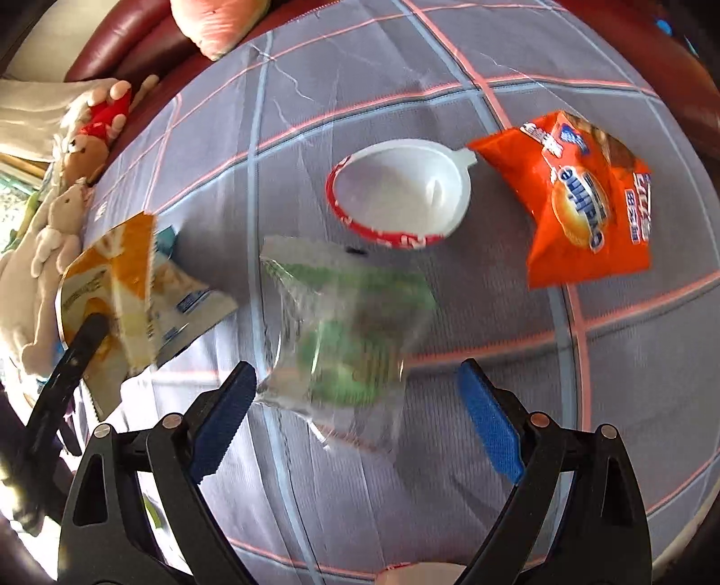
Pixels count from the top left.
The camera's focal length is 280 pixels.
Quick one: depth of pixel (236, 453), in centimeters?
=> 15.0 cm
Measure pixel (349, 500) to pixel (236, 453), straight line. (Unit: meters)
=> 0.082 m
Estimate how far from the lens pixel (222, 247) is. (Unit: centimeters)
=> 17.7 cm
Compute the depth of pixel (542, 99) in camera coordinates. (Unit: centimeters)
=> 11.7 cm
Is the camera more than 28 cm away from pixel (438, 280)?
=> No
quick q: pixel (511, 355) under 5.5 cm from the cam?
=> No
